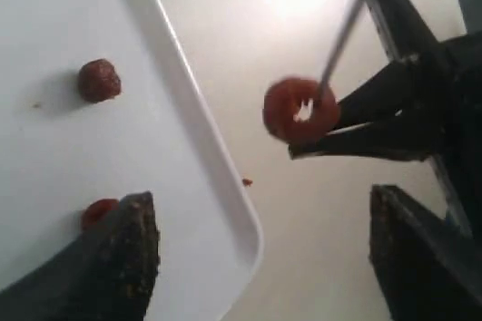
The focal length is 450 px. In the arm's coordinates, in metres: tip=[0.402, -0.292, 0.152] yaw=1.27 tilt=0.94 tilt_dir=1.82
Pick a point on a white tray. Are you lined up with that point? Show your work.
White tray: pixel (48, 154)
Going straight down, the gripper lands at: (8, 181)
Gap right in the image ≈ 0.019 m
Gap up in the image ≈ 0.012 m
Image right, in the arm's axes = (cos(yaw), sin(yaw)) = (cos(1.27), sin(1.27)) = (0.296, 0.955)
Image up, in the arm's axes = (-sin(yaw), cos(yaw)) = (-0.955, 0.296)
Move = gap right · image right + gap up · image up = 0.019 · (0.296, 0.955) + 0.012 · (-0.955, 0.296) = (-0.006, 0.022) m
New position = tip + move = (0.402, -0.292) + (-0.006, 0.022) = (0.396, -0.270) m
Distance to move = √((-0.006)² + 0.022²) = 0.023 m
Lined up (within 0.02 m)? 0.023 ≥ 0.02, so no
